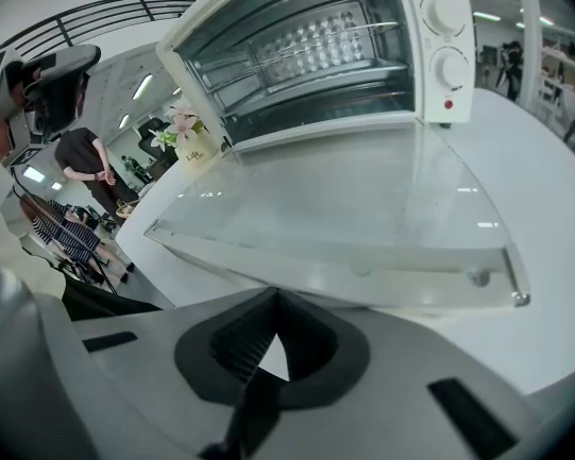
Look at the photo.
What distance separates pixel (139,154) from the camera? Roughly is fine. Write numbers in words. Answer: four hundred forty-three centimetres
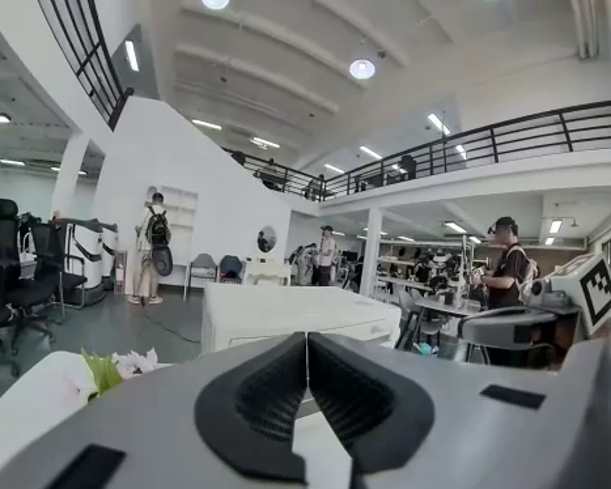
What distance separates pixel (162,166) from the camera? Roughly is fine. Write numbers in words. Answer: two hundred ninety-nine centimetres
